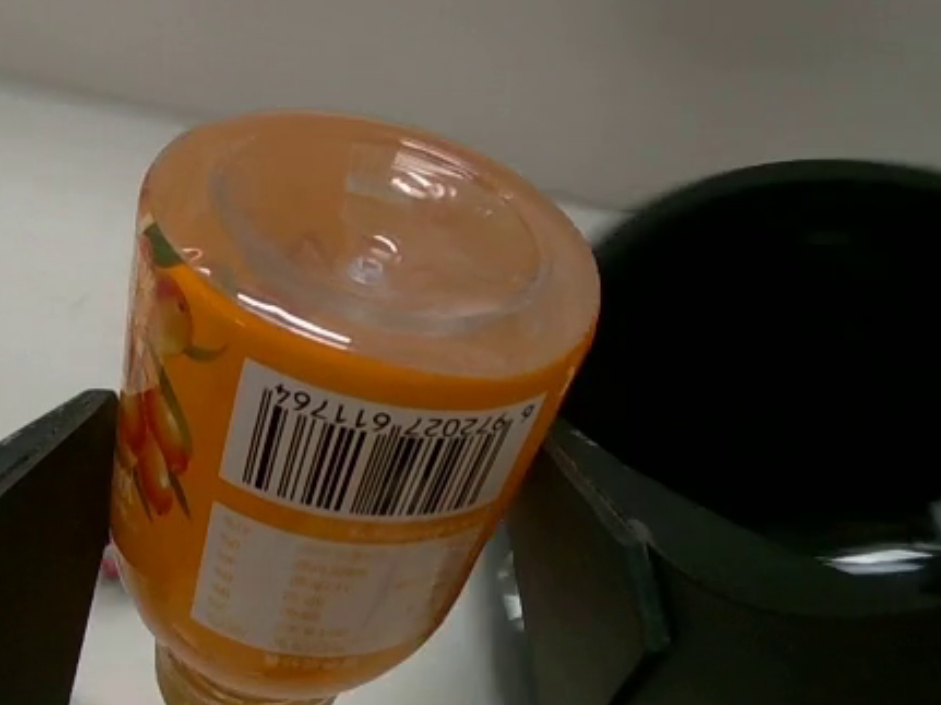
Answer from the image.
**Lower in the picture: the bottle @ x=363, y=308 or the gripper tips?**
The gripper tips are lower in the picture.

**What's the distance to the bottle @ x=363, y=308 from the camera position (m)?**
The picture puts the bottle @ x=363, y=308 at a depth of 0.093 meters.

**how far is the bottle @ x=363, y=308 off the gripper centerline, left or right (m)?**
The arm's lateral step to align the jaws with the bottle @ x=363, y=308 is 0.008 meters right.

